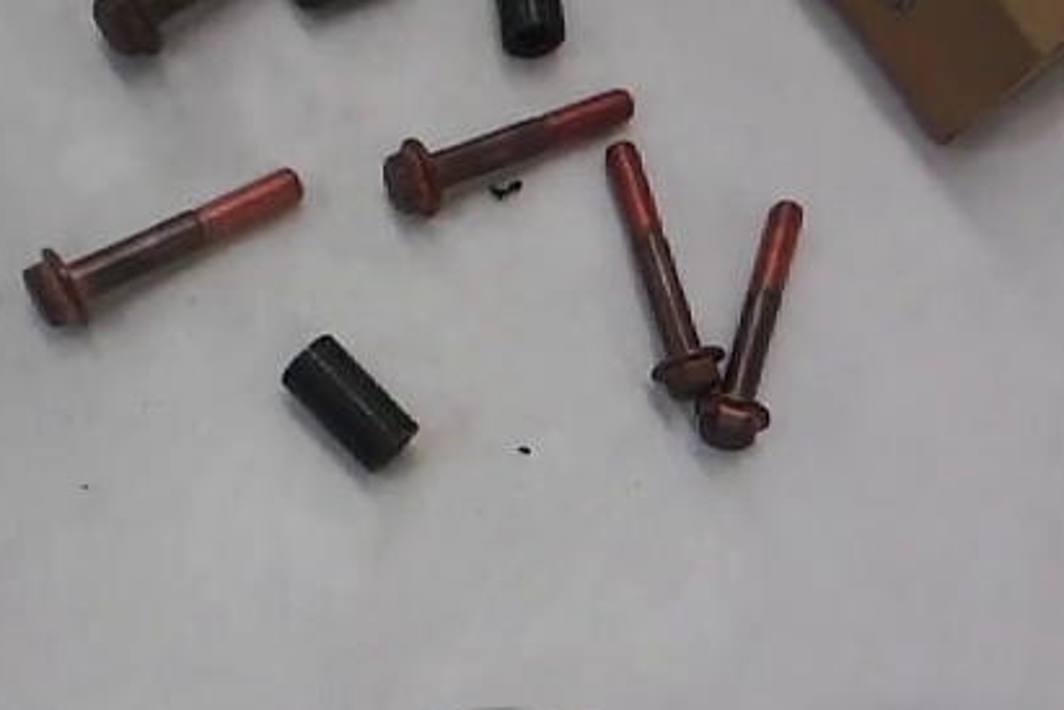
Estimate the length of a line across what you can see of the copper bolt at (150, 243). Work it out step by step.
Actual span ~ 7.6 cm
Edges: (34, 301), (294, 172)
Span in the image = sqrt((294 - 34)**2 + (301 - 172)**2) = 290 px
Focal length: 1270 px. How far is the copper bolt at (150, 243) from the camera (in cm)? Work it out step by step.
Distance = focal length * actual span / span in the image = 1270 * 7.6 / 290 = 33.3 cm
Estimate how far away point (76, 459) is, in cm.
32.9
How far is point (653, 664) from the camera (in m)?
0.351
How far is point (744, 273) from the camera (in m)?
0.372
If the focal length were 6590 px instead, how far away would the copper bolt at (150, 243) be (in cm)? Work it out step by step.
Distance = focal length * actual span / span in the image = 6590 * 7.6 / 290 = 172.7 cm
